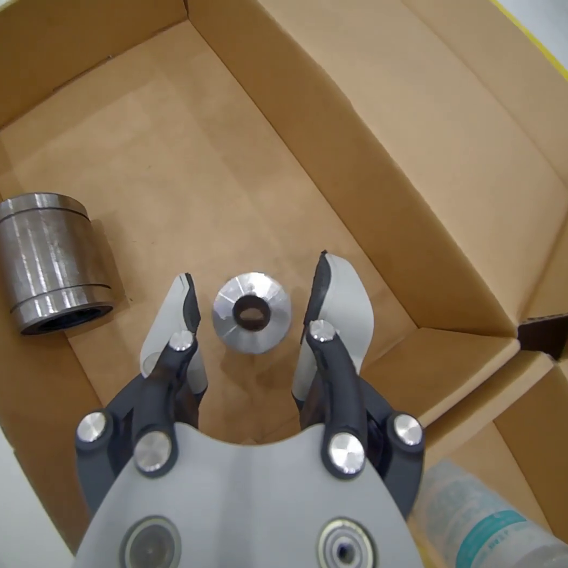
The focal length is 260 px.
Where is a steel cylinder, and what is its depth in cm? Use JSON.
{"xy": [53, 267], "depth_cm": 13.1}
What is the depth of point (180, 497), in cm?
5.0
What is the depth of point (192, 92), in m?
0.20
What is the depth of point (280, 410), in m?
0.16
